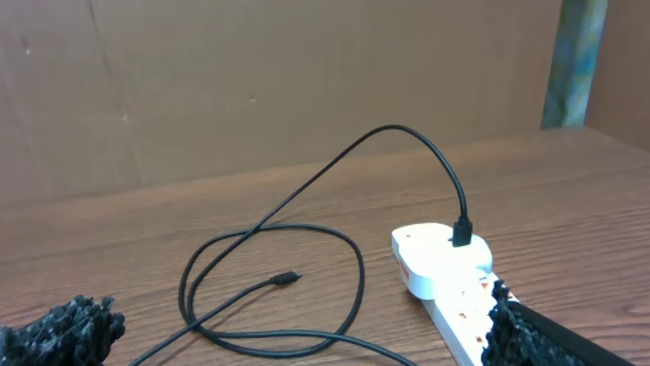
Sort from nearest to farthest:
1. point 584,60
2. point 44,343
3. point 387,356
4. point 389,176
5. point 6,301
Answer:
point 44,343, point 387,356, point 6,301, point 389,176, point 584,60

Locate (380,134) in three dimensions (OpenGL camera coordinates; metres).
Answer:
(0.087, 0.078, -0.638)

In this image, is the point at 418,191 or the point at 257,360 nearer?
the point at 257,360

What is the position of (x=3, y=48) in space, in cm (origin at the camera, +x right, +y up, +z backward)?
(-43.7, 18.3, -50.7)

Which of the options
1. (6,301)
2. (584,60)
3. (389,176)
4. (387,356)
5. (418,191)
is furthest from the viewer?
(584,60)

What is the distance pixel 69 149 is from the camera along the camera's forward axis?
0.58 m

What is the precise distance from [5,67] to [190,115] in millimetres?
255

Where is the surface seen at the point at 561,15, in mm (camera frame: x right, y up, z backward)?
(355, 253, -610)

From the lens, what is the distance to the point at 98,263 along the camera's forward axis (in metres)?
0.44

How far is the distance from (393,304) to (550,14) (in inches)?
20.52

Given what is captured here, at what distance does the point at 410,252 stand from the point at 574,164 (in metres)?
0.36

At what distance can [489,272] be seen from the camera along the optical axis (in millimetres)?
320

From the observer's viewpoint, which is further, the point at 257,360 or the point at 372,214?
the point at 372,214

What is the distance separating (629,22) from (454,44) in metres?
0.24

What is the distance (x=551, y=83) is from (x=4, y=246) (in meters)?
0.83

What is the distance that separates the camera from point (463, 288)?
0.32 m

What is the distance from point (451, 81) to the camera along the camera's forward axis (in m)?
0.63

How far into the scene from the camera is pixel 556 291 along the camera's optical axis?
35.0 cm

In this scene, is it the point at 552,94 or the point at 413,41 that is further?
the point at 552,94

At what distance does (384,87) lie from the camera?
613mm

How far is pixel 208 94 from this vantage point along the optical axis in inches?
22.67

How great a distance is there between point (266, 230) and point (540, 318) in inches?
15.98

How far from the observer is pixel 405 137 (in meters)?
0.65
